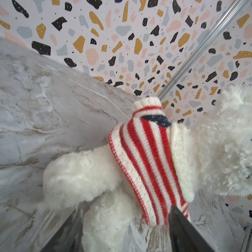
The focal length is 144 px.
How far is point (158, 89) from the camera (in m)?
0.88
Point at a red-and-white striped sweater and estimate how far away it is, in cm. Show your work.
Location: (146, 161)
Opposite edges: (122, 170), (172, 160)
Apparent span = √((172 - 122)² + (170 - 160)²) = 51 px
Real span ≈ 6.1 cm
Distance = focal length · real span / apparent span = 144 · 6.1 / 51 = 17.2 cm
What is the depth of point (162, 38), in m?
0.65
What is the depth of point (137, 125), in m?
0.17
